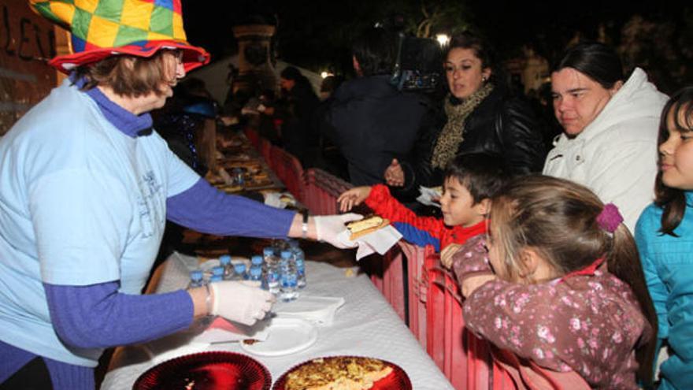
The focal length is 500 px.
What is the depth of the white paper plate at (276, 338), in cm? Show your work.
Edge pixels: (240, 341), (315, 341)
Physical size ≈ 30.5 cm
Size in the image = 315 - 240 = 75 px
Distance = focal length * physical size / size in the image = 500 * 30.5 / 75 = 203.3 cm
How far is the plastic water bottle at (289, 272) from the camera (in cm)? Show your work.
Edge pixels: (288, 250), (288, 301)
Physical size ≈ 26.2 cm
Size in the image = 301 - 250 = 51 px
Distance = focal length * physical size / size in the image = 500 * 26.2 / 51 = 256.9 cm
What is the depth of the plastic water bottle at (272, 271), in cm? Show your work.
Edge pixels: (269, 247), (271, 293)
Physical size ≈ 24.7 cm
Size in the image = sqrt((271 - 269)^2 + (293 - 247)^2) = 46 px
Distance = focal length * physical size / size in the image = 500 * 24.7 / 46 = 268.5 cm
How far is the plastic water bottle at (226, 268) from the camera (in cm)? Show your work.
Edge pixels: (224, 254), (231, 279)
Physical size ≈ 14.5 cm
Size in the image = sqrt((231 - 224)^2 + (279 - 254)^2) = 26 px
Distance = focal length * physical size / size in the image = 500 * 14.5 / 26 = 278.8 cm
